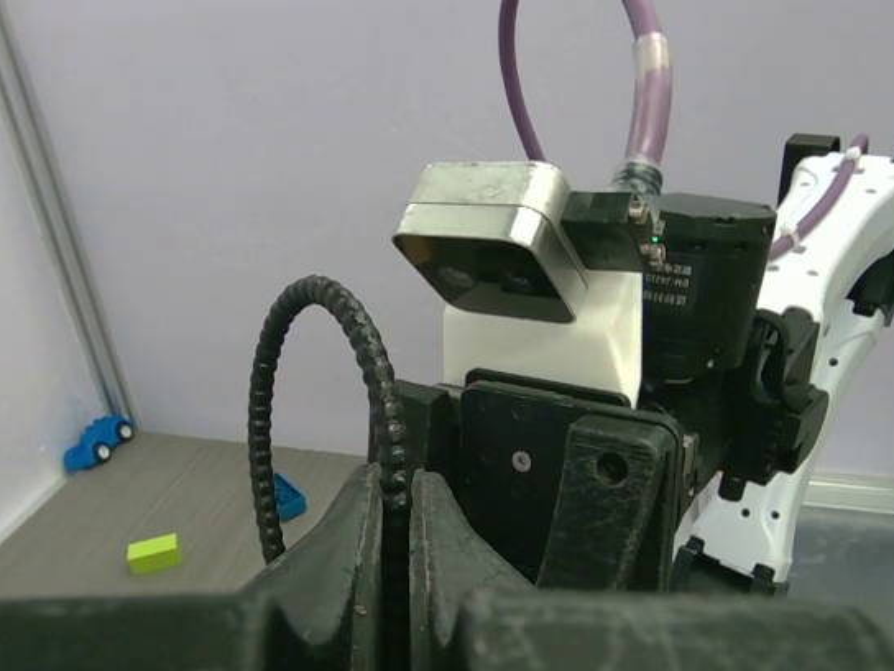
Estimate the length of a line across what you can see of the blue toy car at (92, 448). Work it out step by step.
Physical size ≈ 9.6 cm
Opposite edges: (70, 471), (124, 417)
Size in pixels = √((124 - 70)² + (471 - 417)²) = 76 px
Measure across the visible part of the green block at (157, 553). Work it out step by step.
Physical size ≈ 5.3 cm
Opposite edges: (129, 560), (180, 548)
Size in pixels = √((180 - 129)² + (560 - 548)²) = 52 px
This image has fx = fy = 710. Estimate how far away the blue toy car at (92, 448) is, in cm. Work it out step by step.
Depth = focal length × physical size / size in pixels = 710 × 9.6 / 76 = 89.7 cm
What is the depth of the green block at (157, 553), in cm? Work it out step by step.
Depth = focal length × physical size / size in pixels = 710 × 5.3 / 52 = 72.4 cm
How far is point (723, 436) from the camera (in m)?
0.278
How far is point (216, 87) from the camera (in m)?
0.744
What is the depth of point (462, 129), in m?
0.696
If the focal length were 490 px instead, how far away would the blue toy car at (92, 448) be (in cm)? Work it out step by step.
Depth = focal length × physical size / size in pixels = 490 × 9.6 / 76 = 61.9 cm
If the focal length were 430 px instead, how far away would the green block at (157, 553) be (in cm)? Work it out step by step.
Depth = focal length × physical size / size in pixels = 430 × 5.3 / 52 = 43.8 cm
